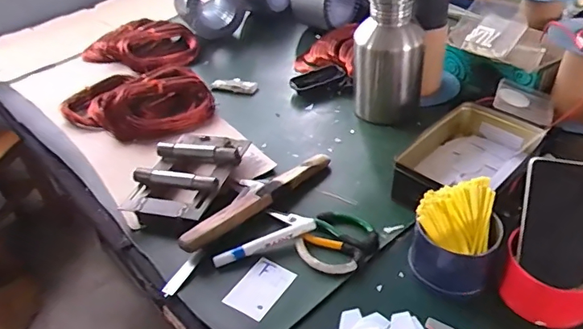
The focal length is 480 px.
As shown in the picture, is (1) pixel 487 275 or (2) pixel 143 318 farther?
(2) pixel 143 318

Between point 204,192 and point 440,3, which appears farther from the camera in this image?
point 440,3

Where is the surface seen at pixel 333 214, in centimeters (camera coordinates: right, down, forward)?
(6.1, 7.1, 68.9)

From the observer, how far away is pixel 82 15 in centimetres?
130.7

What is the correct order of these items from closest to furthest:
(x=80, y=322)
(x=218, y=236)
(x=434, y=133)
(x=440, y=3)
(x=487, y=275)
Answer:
(x=487, y=275) < (x=218, y=236) < (x=434, y=133) < (x=440, y=3) < (x=80, y=322)

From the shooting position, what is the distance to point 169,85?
3.137ft

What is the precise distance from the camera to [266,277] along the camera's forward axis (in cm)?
61.5

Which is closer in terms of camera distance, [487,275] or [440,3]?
[487,275]

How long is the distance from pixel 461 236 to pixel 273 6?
911mm

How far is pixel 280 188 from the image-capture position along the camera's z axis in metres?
0.720

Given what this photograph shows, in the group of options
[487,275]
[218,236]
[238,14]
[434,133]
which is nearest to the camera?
[487,275]

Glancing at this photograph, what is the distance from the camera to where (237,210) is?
69.0 centimetres

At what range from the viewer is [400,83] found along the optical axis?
0.845 metres

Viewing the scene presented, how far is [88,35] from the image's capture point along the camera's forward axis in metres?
1.385

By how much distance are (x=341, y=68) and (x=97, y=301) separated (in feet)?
3.579

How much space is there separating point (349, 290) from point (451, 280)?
0.400 feet

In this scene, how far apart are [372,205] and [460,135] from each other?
0.224 m

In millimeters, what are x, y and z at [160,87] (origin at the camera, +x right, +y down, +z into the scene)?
(-256, -151, 941)

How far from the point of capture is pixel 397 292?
23.14 inches

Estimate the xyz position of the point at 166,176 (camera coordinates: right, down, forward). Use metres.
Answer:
(-0.185, 0.017, 0.711)

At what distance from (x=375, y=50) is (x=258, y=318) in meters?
0.489

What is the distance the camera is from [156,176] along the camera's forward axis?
719 millimetres

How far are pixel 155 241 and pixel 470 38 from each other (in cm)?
71.3
